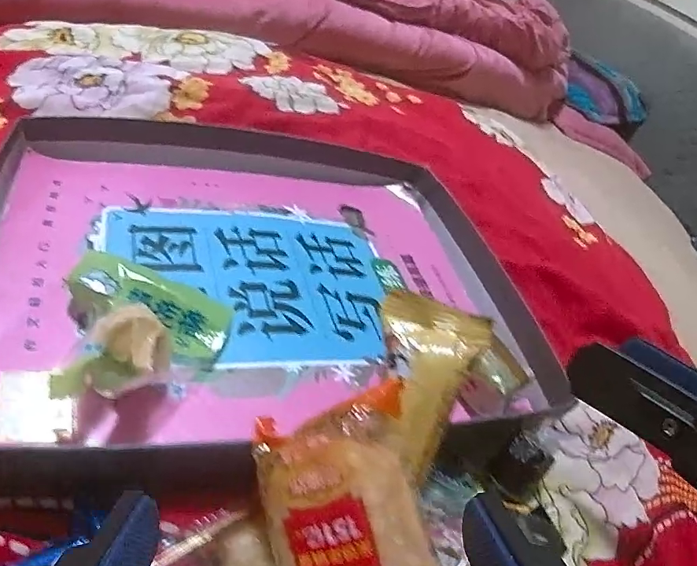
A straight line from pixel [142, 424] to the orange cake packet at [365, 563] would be 4.2 inches long.
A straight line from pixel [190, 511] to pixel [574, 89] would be 63.7 inches long.
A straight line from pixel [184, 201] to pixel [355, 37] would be 20.7 inches long.
